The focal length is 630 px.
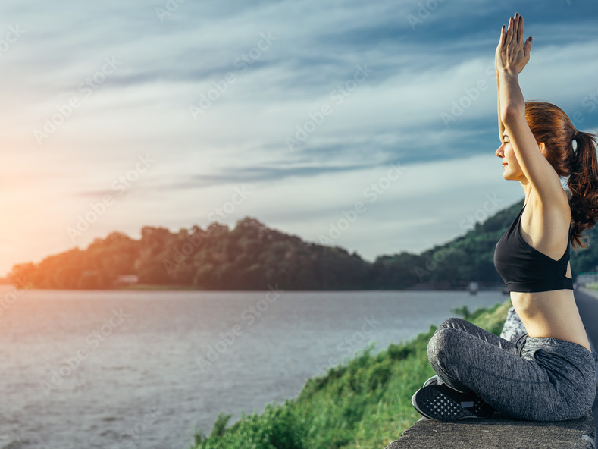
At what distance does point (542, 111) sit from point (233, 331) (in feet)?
188

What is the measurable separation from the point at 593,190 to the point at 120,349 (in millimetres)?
50452

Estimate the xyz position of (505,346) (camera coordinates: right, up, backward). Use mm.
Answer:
(1227, -730, -3794)

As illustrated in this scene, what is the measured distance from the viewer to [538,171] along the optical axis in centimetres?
321

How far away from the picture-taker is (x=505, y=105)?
3.24 m

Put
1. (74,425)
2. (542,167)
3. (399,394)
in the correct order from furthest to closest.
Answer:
(74,425)
(399,394)
(542,167)

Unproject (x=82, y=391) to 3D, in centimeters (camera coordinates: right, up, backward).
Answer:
(-1096, -848, -3152)

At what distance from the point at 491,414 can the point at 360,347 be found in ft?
111

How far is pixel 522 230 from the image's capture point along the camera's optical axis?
338cm

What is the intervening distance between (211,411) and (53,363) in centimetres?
2557

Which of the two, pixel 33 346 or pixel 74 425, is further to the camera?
pixel 33 346

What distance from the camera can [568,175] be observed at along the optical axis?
3551mm

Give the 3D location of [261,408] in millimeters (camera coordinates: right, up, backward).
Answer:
(-1291, -6365, -21730)

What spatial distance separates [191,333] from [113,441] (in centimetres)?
4125

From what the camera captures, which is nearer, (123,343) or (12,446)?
(12,446)

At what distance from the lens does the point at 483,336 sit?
3691 mm

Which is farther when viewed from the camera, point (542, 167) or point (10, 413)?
point (10, 413)

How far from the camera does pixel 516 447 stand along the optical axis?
2936 millimetres

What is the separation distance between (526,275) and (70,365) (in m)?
43.3

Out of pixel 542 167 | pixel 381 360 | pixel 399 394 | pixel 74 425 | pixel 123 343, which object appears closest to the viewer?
pixel 542 167

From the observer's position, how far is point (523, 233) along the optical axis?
3372 mm

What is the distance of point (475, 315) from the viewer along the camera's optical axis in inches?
1042

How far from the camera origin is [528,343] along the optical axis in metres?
3.57
